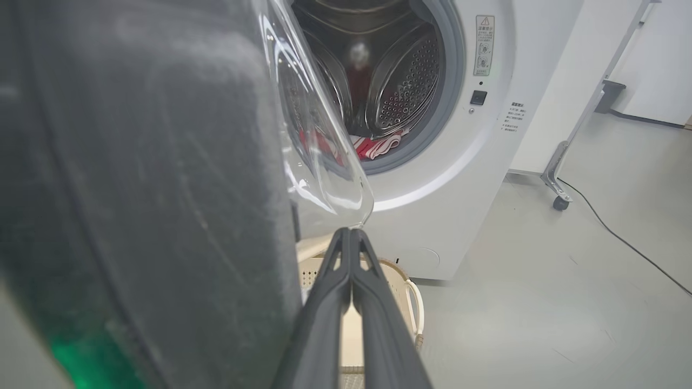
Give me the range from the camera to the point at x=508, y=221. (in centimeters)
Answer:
94.3 centimeters
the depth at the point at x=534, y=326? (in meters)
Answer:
0.615 meters
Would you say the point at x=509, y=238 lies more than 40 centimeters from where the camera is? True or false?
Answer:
true
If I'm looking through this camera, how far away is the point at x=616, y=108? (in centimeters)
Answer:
237.9 centimeters
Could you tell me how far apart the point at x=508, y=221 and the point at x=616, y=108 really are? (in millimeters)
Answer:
2631 millimeters
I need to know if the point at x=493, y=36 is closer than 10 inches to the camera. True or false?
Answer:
false
